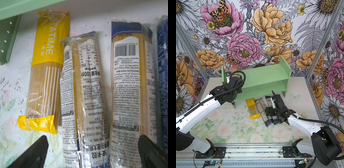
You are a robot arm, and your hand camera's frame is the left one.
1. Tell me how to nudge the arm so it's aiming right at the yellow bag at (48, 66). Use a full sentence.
To aim the arm at the yellow bag at (48, 66), jog it 8.7 cm to the left and 2.5 cm up.
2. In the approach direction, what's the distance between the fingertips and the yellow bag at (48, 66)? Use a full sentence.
Measured along the approach axis, the fingertips are short of the yellow bag at (48, 66) by 13.3 cm.
